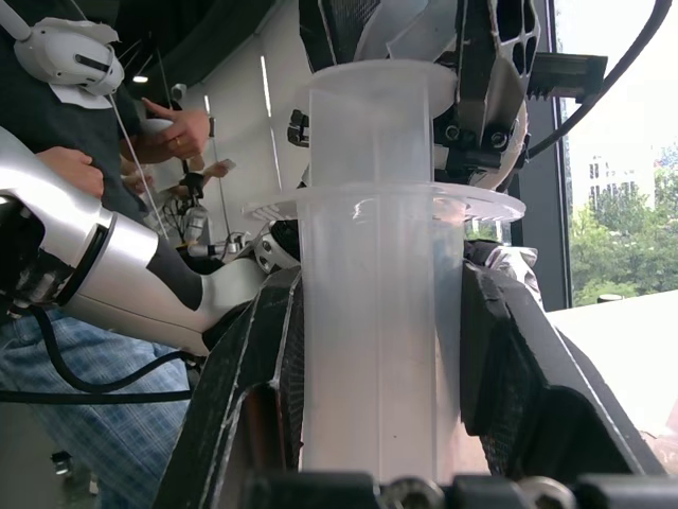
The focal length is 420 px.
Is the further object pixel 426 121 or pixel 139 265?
pixel 139 265

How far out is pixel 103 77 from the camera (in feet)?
2.02

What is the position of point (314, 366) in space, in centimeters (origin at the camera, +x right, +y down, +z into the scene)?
(-0.4, 2.4, 8.8)

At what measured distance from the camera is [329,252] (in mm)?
86

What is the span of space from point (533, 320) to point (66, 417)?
2.132 ft

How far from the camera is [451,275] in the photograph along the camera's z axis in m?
0.08

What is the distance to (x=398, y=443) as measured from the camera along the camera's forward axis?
87 millimetres

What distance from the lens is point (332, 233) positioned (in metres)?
0.09

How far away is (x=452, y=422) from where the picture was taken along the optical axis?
3.48 inches

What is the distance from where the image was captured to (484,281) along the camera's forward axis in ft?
0.27

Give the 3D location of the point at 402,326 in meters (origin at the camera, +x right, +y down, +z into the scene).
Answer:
(0.014, 0.014, 0.083)

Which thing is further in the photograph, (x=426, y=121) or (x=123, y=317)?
(x=123, y=317)

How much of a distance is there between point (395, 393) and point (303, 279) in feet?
0.10

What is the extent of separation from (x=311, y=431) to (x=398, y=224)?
4.8 centimetres

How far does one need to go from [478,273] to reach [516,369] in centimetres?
2.2

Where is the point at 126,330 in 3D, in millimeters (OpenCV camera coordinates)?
(-124, 46, 249)

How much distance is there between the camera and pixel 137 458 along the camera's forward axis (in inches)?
21.60

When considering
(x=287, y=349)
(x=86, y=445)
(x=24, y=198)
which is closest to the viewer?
(x=287, y=349)

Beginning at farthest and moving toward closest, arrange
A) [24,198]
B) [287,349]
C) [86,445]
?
[86,445], [24,198], [287,349]

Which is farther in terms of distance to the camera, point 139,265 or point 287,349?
point 139,265

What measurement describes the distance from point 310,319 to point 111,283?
186 mm

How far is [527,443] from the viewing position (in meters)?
0.06

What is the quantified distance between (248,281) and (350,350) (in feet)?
0.65
